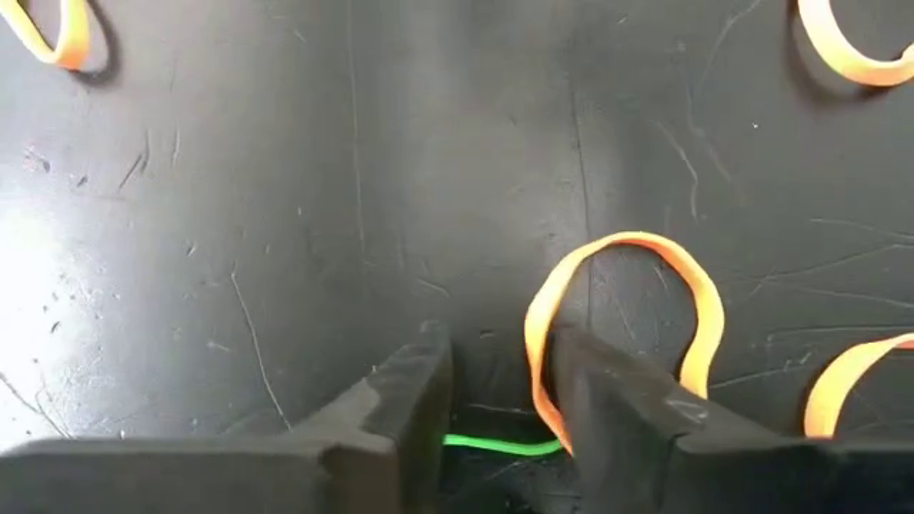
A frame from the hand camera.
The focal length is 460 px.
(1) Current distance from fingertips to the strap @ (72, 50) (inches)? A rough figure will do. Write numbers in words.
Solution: Six inches.
